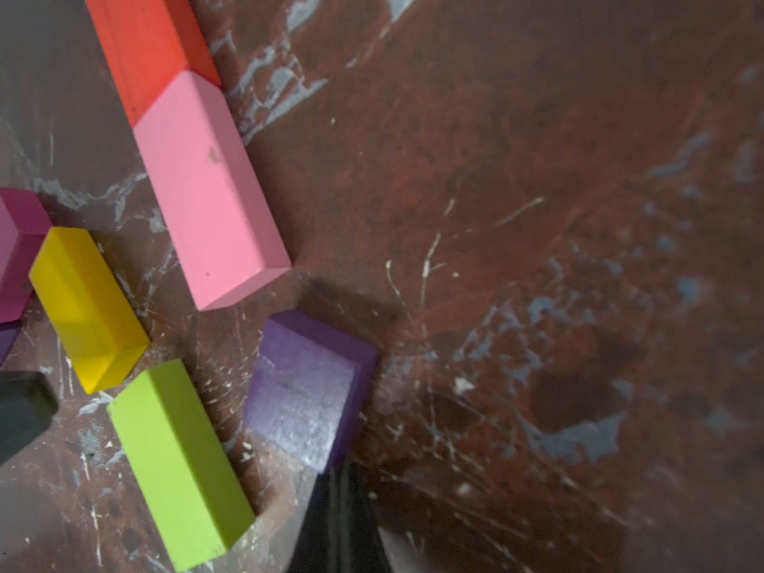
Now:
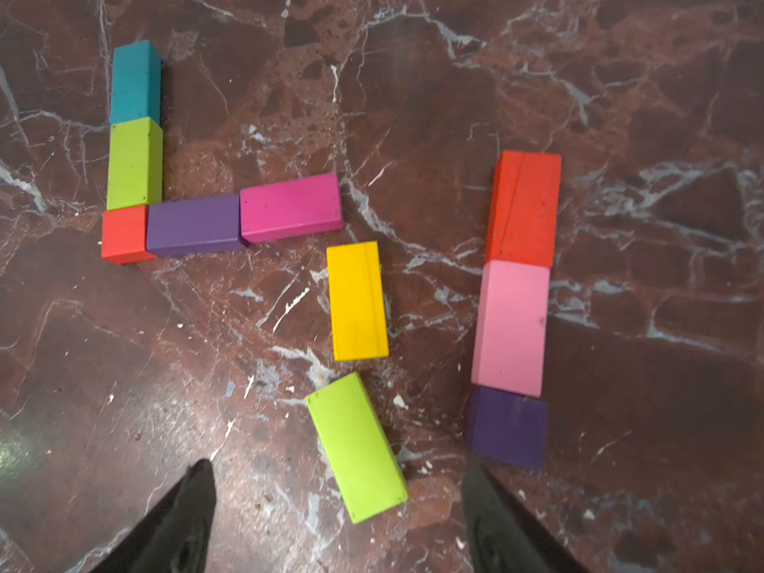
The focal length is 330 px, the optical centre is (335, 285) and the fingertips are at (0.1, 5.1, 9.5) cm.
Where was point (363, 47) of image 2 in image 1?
out of view
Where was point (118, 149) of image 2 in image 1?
out of view
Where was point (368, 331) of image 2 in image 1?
[90, 336]
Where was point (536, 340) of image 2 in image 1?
[220, 191]
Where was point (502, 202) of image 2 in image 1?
[106, 45]
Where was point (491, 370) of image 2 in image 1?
[199, 279]
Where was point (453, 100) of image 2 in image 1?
out of view
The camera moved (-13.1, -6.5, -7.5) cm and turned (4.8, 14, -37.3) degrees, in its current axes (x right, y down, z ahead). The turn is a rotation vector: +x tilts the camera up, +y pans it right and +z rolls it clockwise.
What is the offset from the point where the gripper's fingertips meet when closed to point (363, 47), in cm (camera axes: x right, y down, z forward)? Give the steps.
Match in image 1: out of view, so can't triangulate
Depth by eye ≈ 22.6 cm
Right of the camera ≈ 1.9 cm
Down from the camera ≈ -15.2 cm
Offset = (right, down, depth) - fingertips = (1.9, -15.2, 22.6) - (0.1, 5.1, 9.5) = (1.8, -20.3, 13.1) cm
Would the fingertips close on that exact spot? no
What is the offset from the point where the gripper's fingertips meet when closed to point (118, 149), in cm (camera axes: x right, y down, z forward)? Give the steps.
Match in image 1: out of view, so can't triangulate
Depth by eye ≈ 22.1 cm
Right of the camera ≈ -14.6 cm
Down from the camera ≈ -8.5 cm
Offset = (right, down, depth) - fingertips = (-14.6, -8.5, 22.1) - (0.1, 5.1, 9.5) = (-14.7, -13.6, 12.6) cm
Would the fingertips close on that exact spot? no
